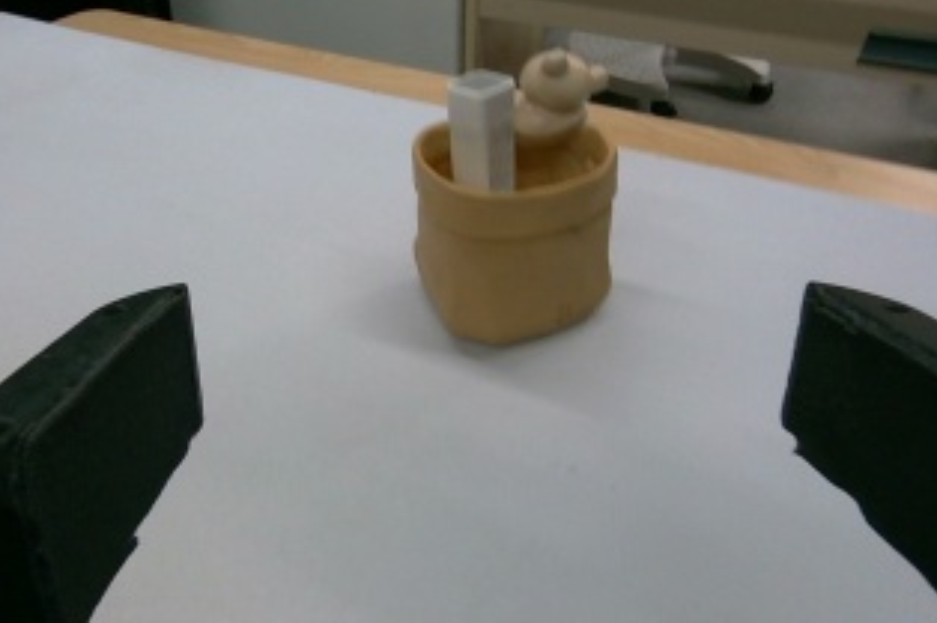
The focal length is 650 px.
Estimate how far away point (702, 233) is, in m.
0.33
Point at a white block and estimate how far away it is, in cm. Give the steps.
Position in the image: (484, 132)
Edges: (452, 131), (514, 131)
Apparent size = 514 - 452 = 62 px
True size ≈ 2.3 cm
Depth = focal length × true size / apparent size = 650 × 2.3 / 62 = 24.1 cm
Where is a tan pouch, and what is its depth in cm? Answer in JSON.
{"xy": [514, 257], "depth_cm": 23.3}
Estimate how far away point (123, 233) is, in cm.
32.9
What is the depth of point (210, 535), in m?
0.20
